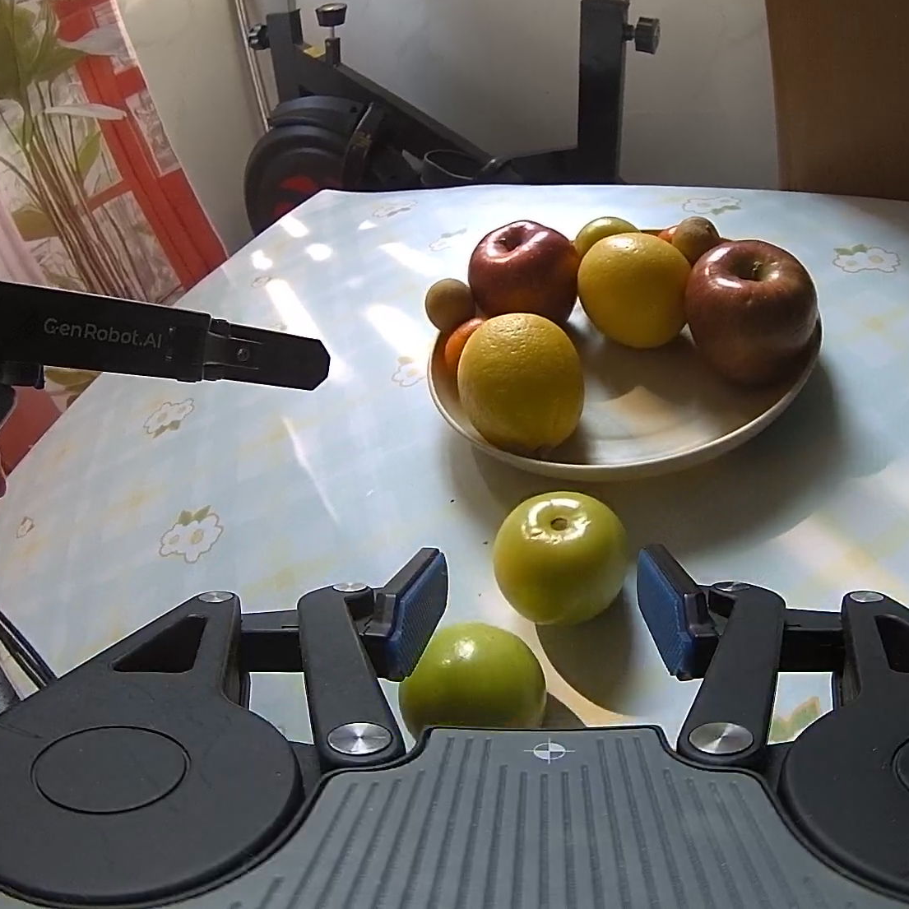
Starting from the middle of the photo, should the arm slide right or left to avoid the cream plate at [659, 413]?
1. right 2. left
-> 2
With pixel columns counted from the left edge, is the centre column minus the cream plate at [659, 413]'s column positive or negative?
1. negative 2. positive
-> 1
